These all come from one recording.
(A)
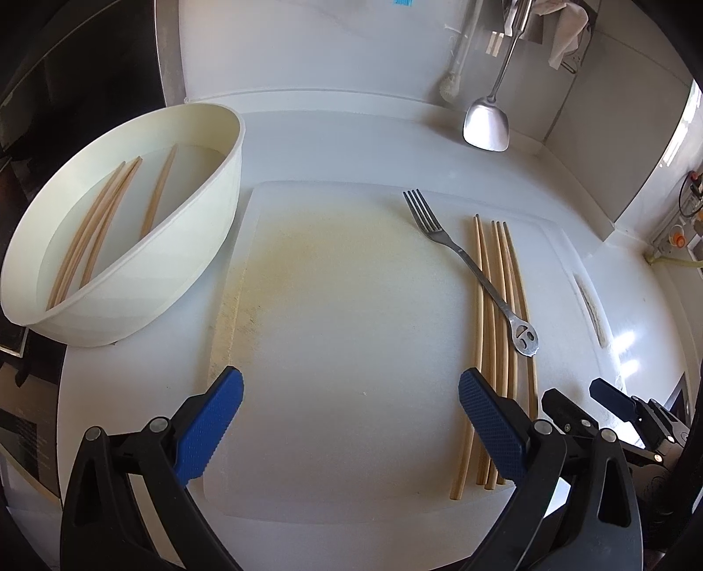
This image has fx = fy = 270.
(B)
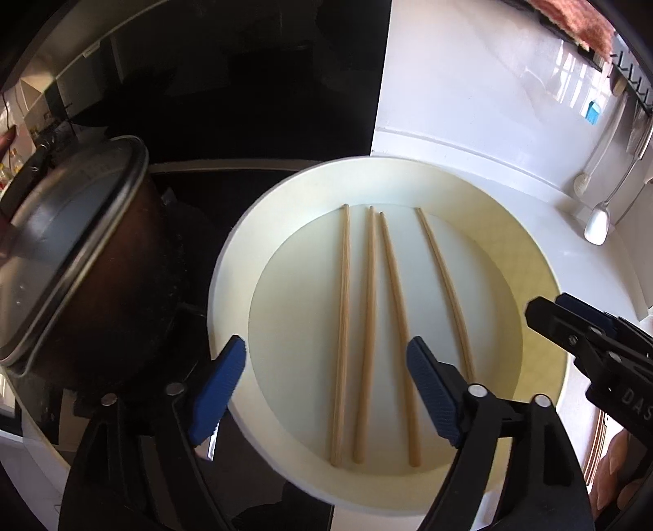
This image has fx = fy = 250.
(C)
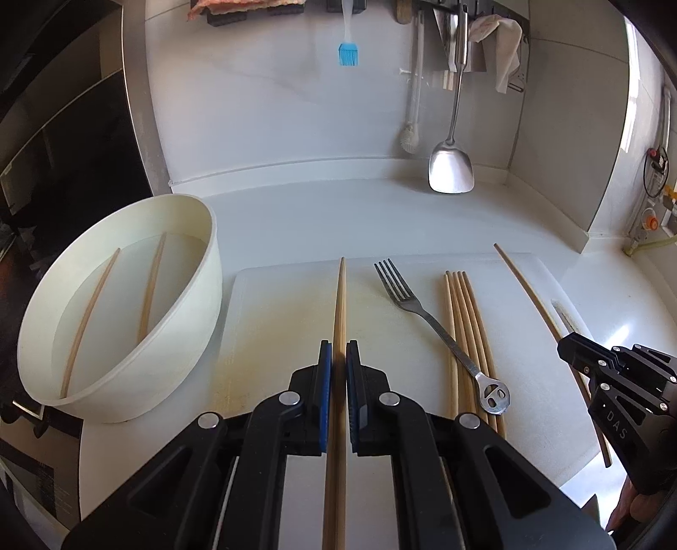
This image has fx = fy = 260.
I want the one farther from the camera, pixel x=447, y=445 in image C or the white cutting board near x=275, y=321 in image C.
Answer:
white cutting board near x=275, y=321 in image C
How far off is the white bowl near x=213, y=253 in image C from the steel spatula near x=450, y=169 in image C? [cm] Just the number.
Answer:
39.9
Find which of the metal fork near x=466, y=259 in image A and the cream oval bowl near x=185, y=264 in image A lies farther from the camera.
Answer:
metal fork
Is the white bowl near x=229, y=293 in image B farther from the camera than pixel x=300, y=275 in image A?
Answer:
nope
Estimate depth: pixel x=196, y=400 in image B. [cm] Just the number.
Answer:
6.5
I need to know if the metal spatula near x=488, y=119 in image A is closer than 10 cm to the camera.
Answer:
nope
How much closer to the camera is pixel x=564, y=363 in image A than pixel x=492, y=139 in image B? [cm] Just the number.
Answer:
13.4
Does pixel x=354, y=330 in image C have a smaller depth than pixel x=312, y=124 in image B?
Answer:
yep
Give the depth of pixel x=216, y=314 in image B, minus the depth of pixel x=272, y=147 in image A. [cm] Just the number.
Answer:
-15.5
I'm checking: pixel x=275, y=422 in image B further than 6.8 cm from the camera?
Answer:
yep
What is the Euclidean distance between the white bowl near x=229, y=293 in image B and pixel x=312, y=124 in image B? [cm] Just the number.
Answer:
24.2
